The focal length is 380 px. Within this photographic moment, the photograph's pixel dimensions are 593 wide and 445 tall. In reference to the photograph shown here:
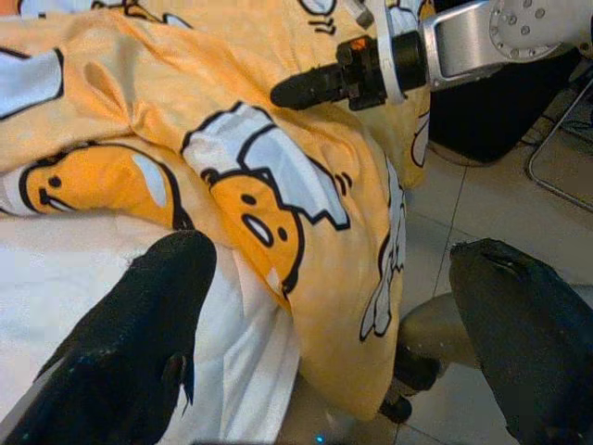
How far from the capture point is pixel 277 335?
1.133 feet

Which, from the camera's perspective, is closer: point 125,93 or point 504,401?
point 504,401

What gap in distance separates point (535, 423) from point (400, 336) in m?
0.501

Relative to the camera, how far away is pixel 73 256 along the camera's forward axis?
293mm

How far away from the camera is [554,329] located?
65mm

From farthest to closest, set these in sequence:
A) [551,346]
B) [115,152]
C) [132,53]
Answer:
[132,53] → [115,152] → [551,346]

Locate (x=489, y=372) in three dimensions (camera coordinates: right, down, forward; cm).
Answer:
(4.1, 3.2, 8.2)

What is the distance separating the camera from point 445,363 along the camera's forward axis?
552mm

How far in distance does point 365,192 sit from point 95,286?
0.261m

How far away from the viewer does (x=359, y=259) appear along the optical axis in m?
0.361

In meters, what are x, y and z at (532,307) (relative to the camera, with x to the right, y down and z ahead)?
(0.043, 0.016, 0.071)

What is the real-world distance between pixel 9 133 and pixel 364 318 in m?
0.348

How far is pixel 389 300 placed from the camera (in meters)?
0.501

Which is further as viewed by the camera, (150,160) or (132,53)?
(132,53)

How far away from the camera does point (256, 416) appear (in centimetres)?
32.2

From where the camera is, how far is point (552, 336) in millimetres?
65

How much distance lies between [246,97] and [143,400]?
0.352m

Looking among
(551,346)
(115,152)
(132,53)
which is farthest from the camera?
(132,53)

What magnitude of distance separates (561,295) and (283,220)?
0.801 feet

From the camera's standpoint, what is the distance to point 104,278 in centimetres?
28.9

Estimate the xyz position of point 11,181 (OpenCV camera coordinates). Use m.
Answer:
(-0.218, -0.032, 0.278)

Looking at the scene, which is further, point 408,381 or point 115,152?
point 408,381
